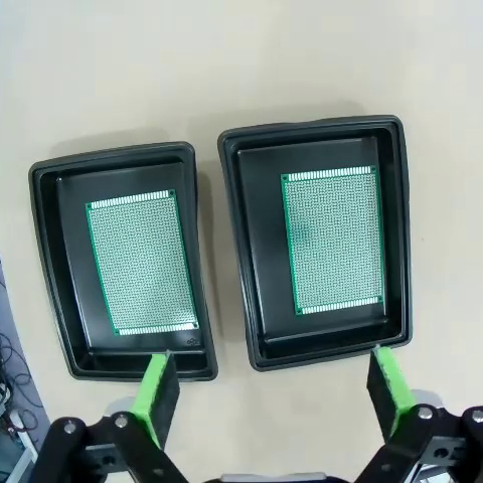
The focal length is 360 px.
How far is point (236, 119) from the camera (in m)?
0.27
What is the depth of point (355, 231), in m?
0.29
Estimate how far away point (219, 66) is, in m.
0.26
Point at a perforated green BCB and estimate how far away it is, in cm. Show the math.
Pixel: (331, 205)
Opposite edges: (328, 170), (343, 308)
Apparent size = √((343 − 328)² + (308 − 170)²) = 139 px
Physical size ≈ 11.8 cm
Depth = focal length × physical size / apparent size = 360 × 11.8 / 139 = 30.6 cm
